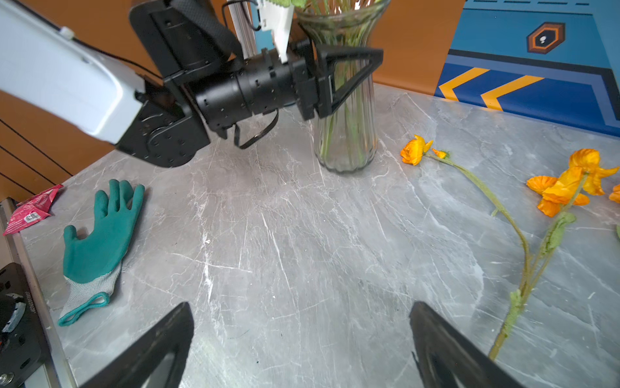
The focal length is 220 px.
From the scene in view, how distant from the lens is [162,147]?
216mm

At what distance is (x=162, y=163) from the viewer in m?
0.226

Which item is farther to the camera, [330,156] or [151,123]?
[330,156]

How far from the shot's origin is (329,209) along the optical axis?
35.1cm

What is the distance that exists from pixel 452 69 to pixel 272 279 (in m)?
0.537

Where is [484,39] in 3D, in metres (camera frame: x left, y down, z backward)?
(-0.327, -0.273, -0.421)

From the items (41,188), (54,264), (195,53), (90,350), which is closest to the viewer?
(195,53)

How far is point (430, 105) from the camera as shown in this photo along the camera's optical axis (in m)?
0.481

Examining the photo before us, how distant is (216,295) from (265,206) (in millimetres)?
140

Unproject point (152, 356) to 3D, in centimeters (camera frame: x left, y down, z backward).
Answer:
(5.0, 4.9, -7.0)

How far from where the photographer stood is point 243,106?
235 mm

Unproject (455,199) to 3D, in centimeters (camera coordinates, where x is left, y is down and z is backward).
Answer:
(-21.8, 0.7, -34.1)

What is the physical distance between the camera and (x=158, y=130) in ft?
0.676

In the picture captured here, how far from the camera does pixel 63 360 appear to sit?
26.3 cm

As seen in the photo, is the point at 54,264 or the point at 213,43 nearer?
the point at 213,43

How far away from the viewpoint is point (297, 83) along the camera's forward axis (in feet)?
0.718

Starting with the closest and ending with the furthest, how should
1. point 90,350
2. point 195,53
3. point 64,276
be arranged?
point 195,53, point 90,350, point 64,276

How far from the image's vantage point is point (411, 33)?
478mm

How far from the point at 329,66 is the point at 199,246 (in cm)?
29.7

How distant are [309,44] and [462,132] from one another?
351 millimetres

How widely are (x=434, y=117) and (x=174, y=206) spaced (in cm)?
52.8

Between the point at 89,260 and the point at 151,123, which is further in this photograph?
the point at 89,260

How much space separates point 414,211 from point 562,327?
0.570 feet
